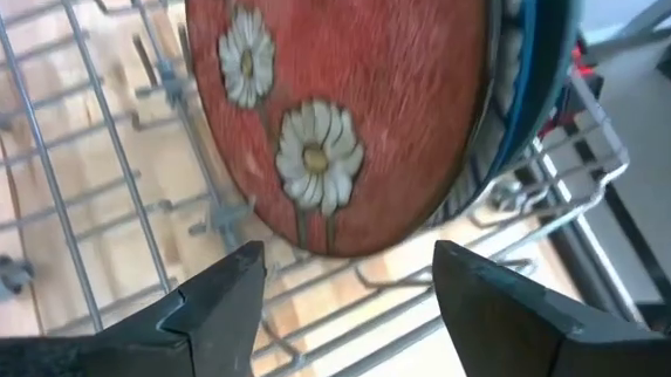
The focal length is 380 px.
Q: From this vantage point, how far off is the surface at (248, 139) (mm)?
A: About 246 millimetres from the camera.
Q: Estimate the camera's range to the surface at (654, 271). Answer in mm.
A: 1344 millimetres or so.
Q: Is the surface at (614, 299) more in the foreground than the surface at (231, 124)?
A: No.
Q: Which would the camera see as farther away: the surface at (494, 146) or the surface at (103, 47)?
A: The surface at (103, 47) sits farther back.
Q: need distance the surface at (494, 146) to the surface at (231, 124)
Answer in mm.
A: Just about 181 millimetres.
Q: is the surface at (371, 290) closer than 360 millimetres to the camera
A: Yes.
